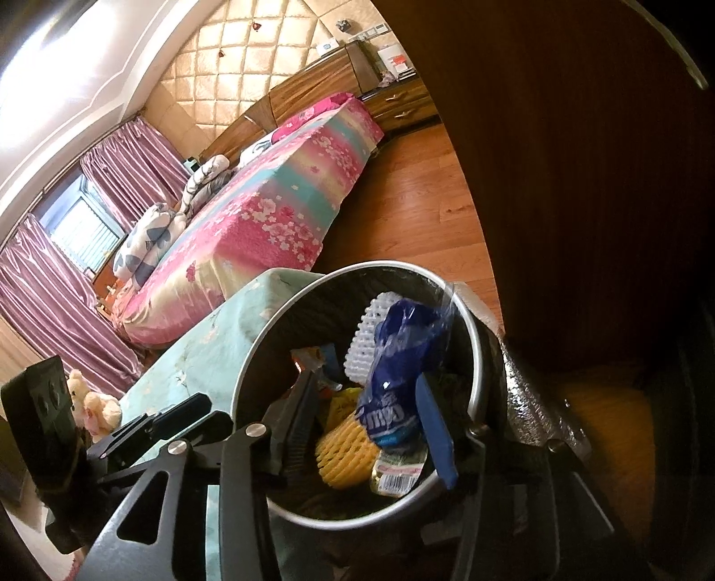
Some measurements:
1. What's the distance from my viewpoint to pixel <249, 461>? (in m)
Around 0.059 meters.
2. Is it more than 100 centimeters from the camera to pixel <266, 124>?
Yes.
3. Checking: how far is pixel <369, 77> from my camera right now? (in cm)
Around 145.2 centimeters.
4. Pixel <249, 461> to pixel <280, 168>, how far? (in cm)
Around 103.3 centimeters.
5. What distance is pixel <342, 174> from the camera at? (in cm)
Around 117.1 centimeters.
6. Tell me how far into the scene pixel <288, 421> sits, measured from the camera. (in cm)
Around 8.1 centimeters.
